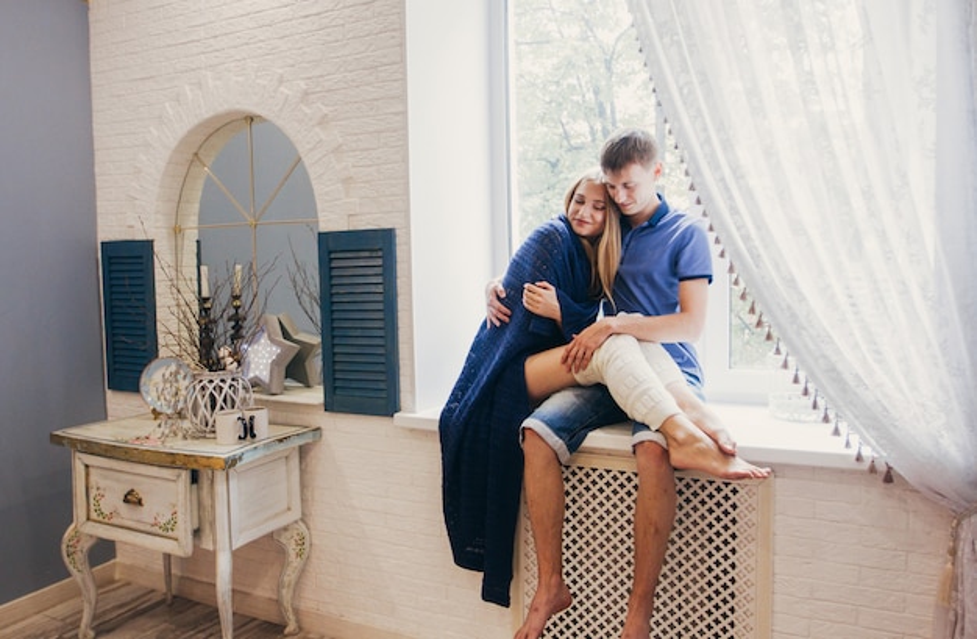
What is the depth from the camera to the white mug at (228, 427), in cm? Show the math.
Edge pixels: (228, 409), (228, 445)
True span across the view ≈ 11.3 cm
Span in the image = 445 − 409 = 36 px
Focal length ≈ 750 px
Distance = focal length × true span / span in the image = 750 × 11.3 / 36 = 235.4 cm
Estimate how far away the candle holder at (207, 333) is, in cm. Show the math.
Edge pixels: (206, 296), (209, 371)
True span across the view ≈ 25.2 cm
Span in the image = √((209 − 206)² + (371 − 296)²) = 75 px
Distance = focal length × true span / span in the image = 750 × 25.2 / 75 = 252.0 cm
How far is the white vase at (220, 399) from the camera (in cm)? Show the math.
Edge pixels: (185, 402), (252, 402)
True span across the view ≈ 22.2 cm
Span in the image = 252 − 185 = 67 px
Distance = focal length × true span / span in the image = 750 × 22.2 / 67 = 248.5 cm
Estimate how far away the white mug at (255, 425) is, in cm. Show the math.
Edge pixels: (256, 406), (256, 439)
True span across the view ≈ 10.9 cm
Span in the image = 439 − 406 = 33 px
Distance = focal length × true span / span in the image = 750 × 10.9 / 33 = 247.7 cm
